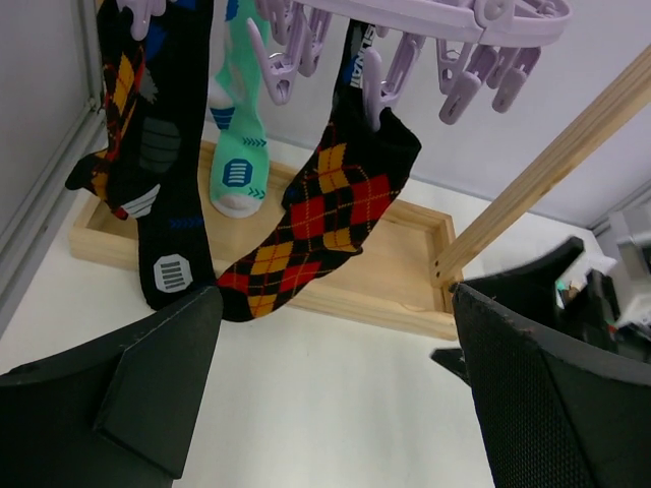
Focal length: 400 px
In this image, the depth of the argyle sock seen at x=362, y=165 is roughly 27.5 cm.
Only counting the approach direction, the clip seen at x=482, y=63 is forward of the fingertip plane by 17.5 cm.
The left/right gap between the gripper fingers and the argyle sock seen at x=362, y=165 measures 2.0 cm right.
